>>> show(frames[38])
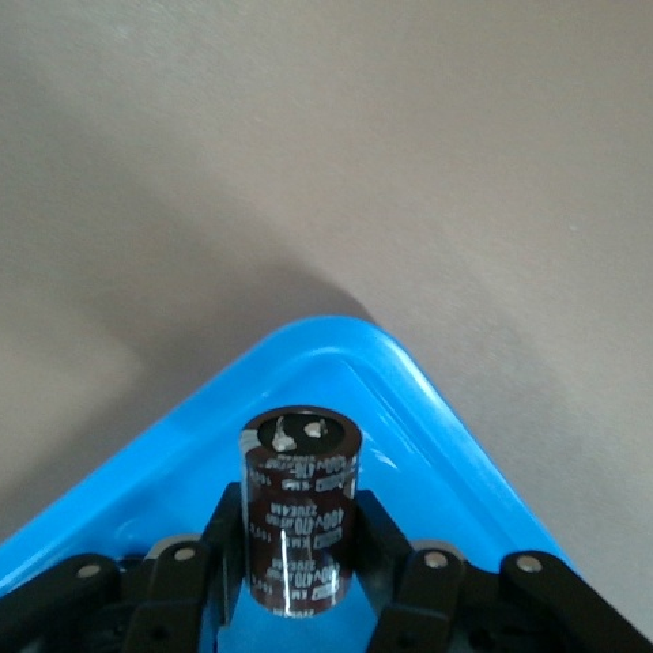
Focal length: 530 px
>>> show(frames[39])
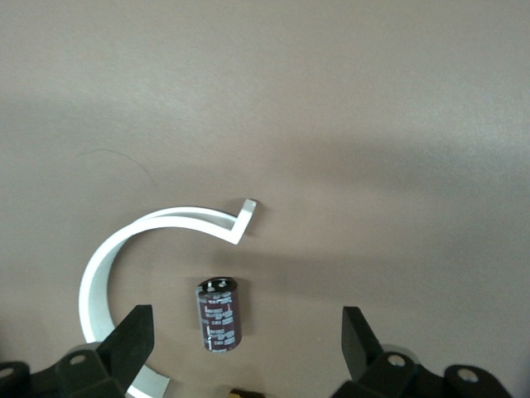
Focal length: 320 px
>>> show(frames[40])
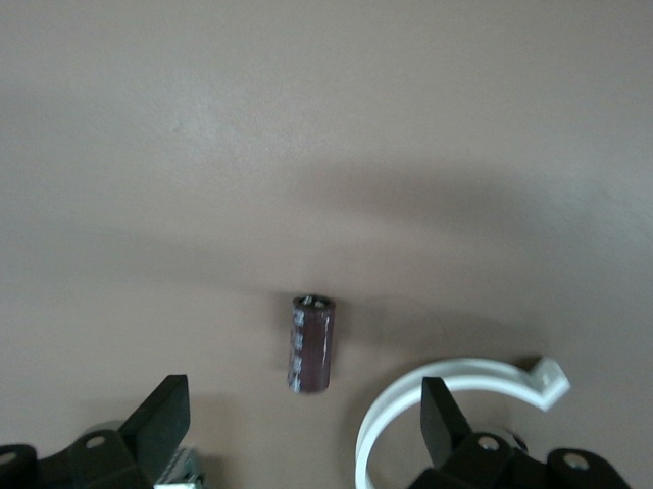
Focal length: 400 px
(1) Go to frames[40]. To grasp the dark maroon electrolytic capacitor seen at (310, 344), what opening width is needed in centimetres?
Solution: 2.7 cm
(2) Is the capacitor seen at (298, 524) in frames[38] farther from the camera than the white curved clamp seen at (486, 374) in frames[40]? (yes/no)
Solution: no
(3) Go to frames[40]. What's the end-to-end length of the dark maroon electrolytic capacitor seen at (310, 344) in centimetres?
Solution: 6.5 cm
